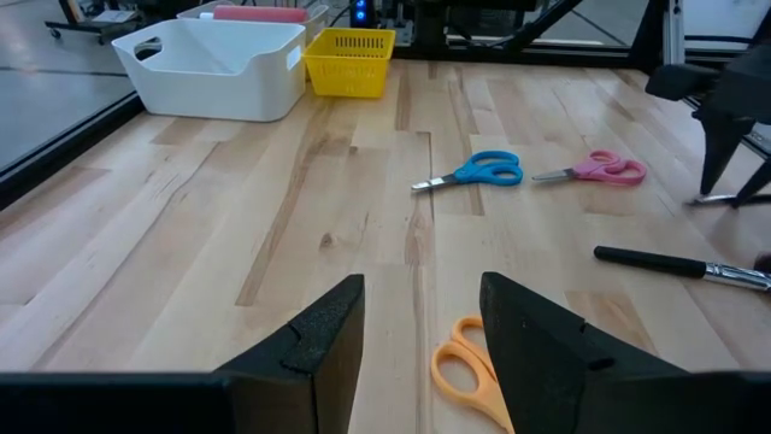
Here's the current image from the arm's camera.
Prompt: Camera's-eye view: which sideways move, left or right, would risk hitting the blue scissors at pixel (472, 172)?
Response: right

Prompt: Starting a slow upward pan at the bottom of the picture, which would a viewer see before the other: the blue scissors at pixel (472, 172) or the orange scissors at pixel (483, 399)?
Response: the orange scissors

